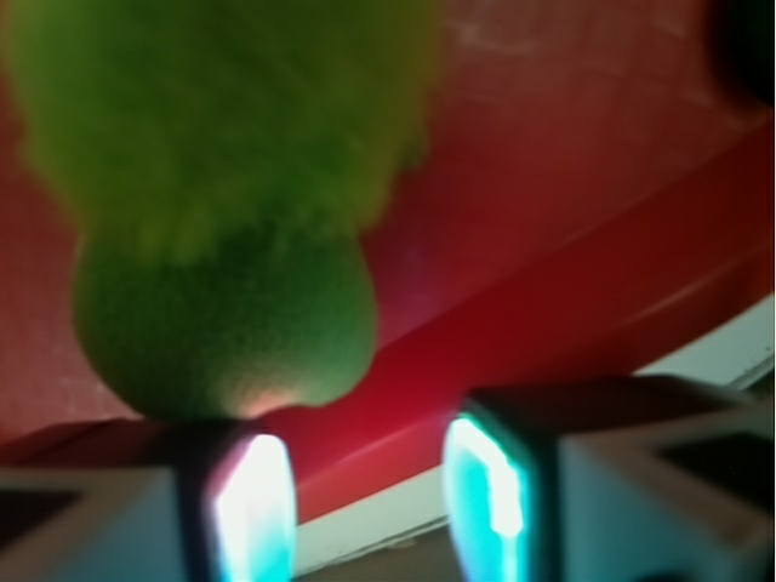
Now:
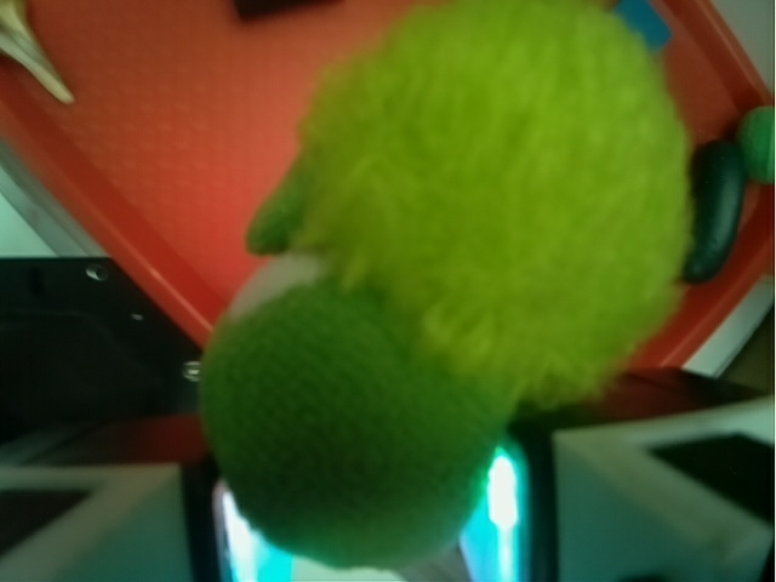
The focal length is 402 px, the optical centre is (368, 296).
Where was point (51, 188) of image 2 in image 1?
out of view
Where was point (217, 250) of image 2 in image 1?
out of view
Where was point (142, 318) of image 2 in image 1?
out of view
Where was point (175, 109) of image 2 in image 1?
out of view
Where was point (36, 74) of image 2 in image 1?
out of view
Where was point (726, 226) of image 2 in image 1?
out of view
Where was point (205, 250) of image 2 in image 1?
out of view
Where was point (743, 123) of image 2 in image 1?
out of view
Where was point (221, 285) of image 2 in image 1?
out of view
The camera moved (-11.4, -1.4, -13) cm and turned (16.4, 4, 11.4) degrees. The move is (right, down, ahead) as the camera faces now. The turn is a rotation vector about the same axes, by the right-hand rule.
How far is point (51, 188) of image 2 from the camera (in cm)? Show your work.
Match in image 1: out of view, so can't triangulate
Depth: about 16.5 cm
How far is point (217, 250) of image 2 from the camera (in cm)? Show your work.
Match in image 1: out of view, so can't triangulate
Depth: about 18.4 cm
